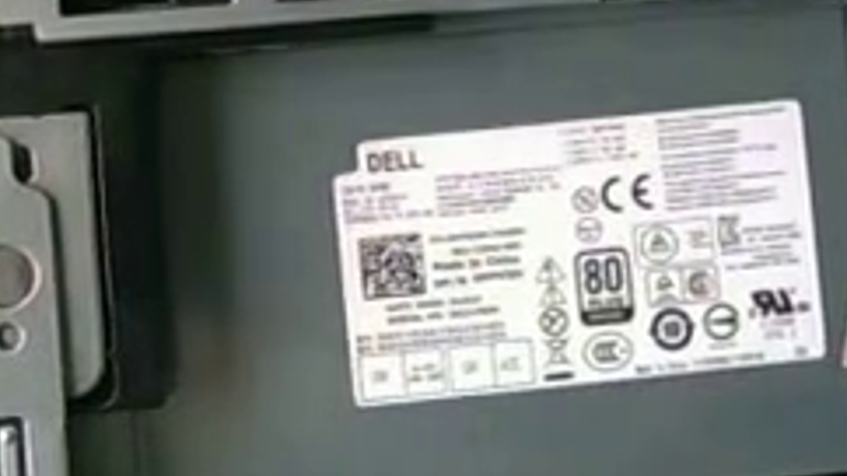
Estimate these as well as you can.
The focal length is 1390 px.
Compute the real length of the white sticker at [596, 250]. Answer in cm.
Roughly 7.6 centimeters.
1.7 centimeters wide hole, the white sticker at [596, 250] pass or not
no
